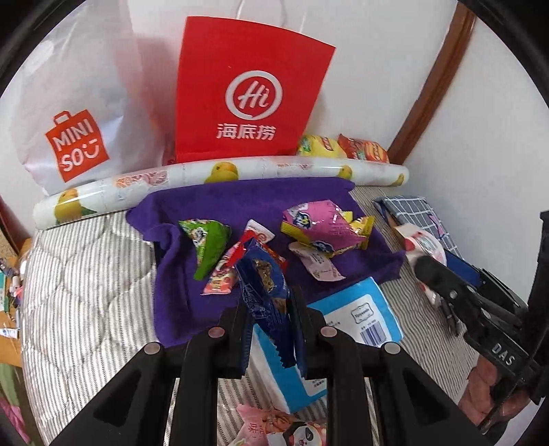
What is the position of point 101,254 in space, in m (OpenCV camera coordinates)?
(-0.226, 0.022, 0.215)

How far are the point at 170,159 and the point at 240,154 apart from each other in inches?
5.10

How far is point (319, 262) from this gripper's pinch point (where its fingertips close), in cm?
14.8

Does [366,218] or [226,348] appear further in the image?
[366,218]

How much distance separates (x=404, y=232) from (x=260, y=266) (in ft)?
0.346

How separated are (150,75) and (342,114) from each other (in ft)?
1.507

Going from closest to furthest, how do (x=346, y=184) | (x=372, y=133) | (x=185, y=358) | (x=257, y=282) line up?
(x=185, y=358) < (x=257, y=282) < (x=346, y=184) < (x=372, y=133)

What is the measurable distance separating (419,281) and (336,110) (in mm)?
485

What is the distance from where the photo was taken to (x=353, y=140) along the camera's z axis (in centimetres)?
49.5

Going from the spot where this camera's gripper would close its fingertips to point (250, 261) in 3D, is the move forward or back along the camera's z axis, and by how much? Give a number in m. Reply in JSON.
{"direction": "back", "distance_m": 0.021}

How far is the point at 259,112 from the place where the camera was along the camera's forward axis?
28.3cm

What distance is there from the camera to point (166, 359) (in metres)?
0.066

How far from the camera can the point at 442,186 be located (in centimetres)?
50.3

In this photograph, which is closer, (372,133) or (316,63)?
(316,63)

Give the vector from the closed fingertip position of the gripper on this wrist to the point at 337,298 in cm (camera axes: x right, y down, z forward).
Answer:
(6.7, 2.6, 6.9)

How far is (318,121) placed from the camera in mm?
462

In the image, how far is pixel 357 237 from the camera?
0.235 m

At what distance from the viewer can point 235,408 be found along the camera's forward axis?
15.9 cm

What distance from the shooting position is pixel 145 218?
9.39 inches

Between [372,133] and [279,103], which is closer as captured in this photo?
[279,103]

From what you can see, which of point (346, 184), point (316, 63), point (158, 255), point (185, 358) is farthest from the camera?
point (346, 184)

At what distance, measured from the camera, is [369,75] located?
0.368m

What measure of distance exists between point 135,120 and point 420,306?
53.7cm

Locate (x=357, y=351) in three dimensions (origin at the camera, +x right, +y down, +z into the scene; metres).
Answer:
(0.032, 0.042, 0.065)

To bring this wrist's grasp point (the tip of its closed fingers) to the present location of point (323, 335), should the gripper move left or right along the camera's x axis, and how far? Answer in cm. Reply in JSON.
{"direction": "right", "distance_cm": 2.1}

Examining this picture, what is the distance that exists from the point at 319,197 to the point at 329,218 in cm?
13.6

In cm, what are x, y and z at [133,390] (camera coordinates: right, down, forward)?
(-4.6, 5.2, 4.6)
